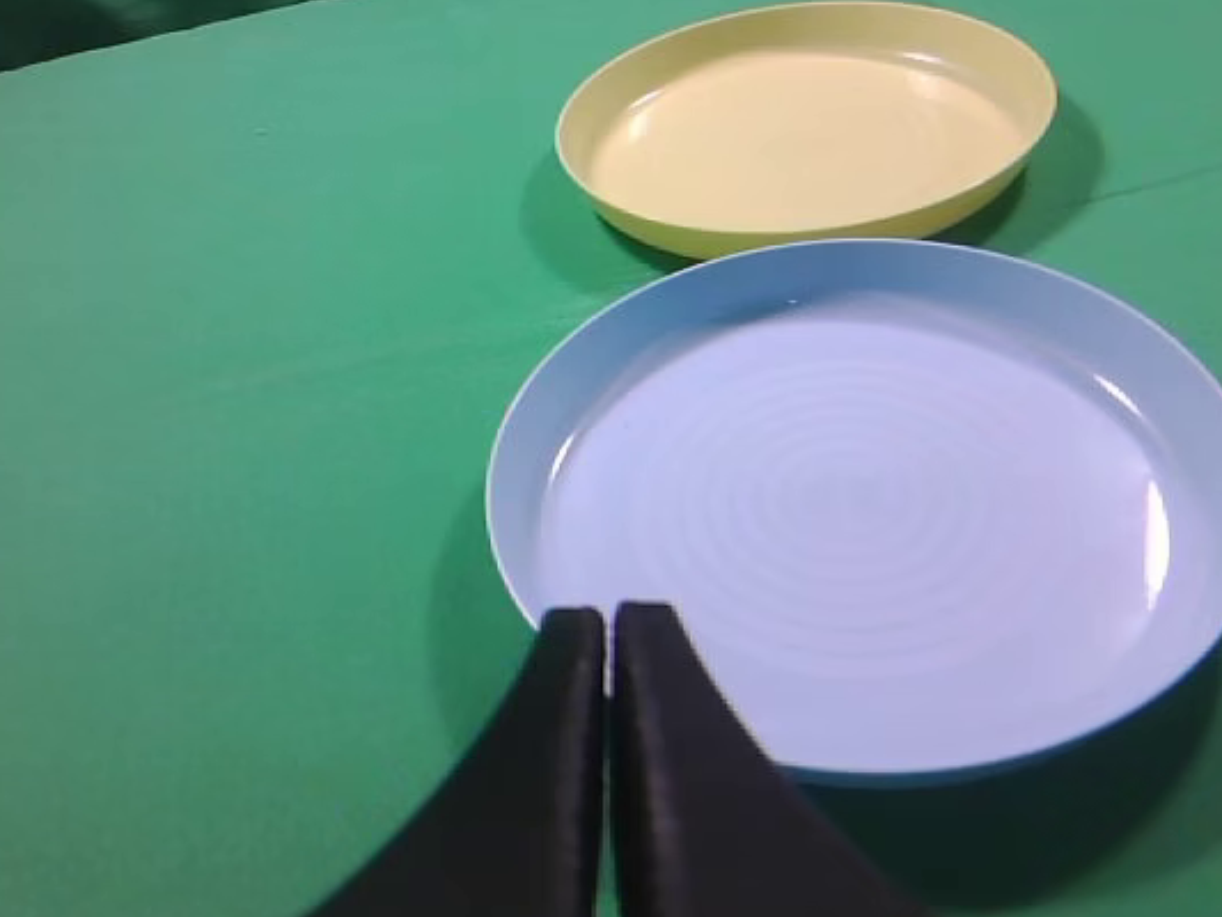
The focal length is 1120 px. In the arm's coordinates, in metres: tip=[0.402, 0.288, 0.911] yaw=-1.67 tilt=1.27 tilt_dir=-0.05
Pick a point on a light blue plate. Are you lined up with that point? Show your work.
Light blue plate: at (876, 500)
Spot straight below the gripper: below the image
Gap right in the image ≈ 0.060 m
Gap up in the image ≈ 0.155 m
Image right, in the arm's axes = (cos(yaw), sin(yaw)) = (cos(-1.67), sin(-1.67)) = (-0.099, -0.995)
Image up, in the arm's axes = (-sin(yaw), cos(yaw)) = (0.995, -0.099)
Move = gap right · image right + gap up · image up = 0.060 · (-0.099, -0.995) + 0.155 · (0.995, -0.099) = (0.148, -0.075) m
Target = tip + move = (0.402, 0.288) + (0.148, -0.075) = (0.550, 0.213) m
Length of the move = √(0.148² + (-0.075)²) = 0.166 m
Lined up (within 0.02 m)? 0.166 ≥ 0.02, so no
